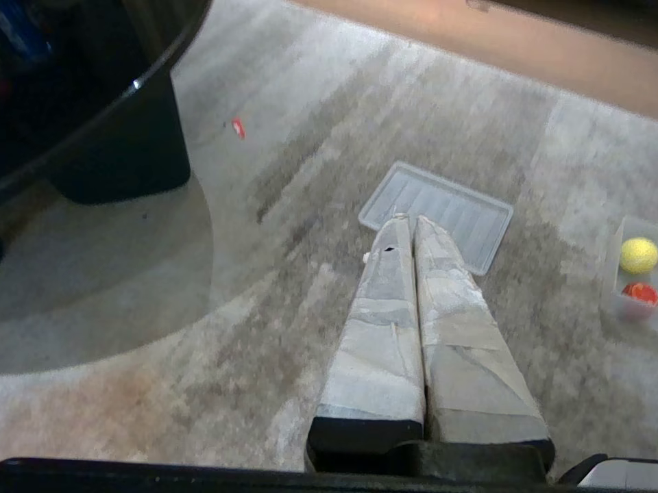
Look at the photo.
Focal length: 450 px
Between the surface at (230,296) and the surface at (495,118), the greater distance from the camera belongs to the surface at (495,118).
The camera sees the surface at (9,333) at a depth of 80.3 cm.
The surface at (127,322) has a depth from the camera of 79.9 cm.
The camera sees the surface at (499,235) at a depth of 85.1 cm.
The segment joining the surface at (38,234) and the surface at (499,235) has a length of 90.1 cm.
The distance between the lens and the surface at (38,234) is 91.4 cm.
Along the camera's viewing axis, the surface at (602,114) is 103.5 cm out.
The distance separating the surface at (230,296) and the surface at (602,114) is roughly 96.6 cm.
